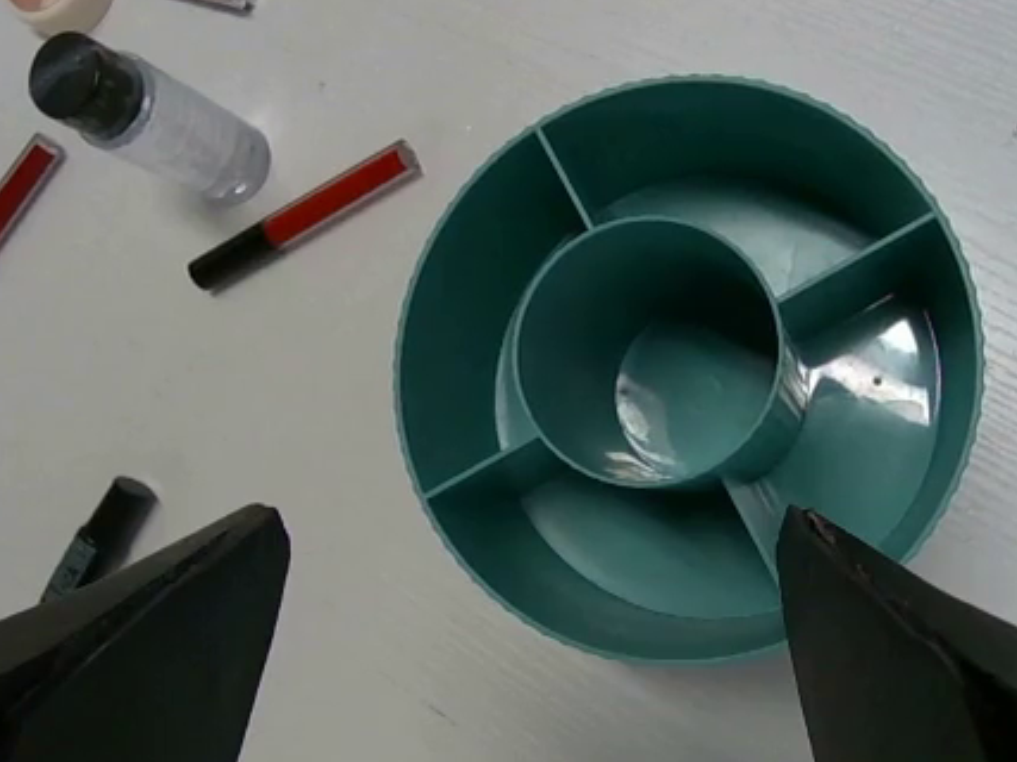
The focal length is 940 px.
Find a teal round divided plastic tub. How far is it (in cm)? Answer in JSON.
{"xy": [689, 317], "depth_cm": 28.0}
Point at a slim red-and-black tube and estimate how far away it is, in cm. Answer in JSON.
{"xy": [391, 167], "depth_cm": 35.8}
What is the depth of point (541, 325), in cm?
23.2
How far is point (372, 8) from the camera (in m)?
0.373
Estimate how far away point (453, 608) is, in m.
0.345
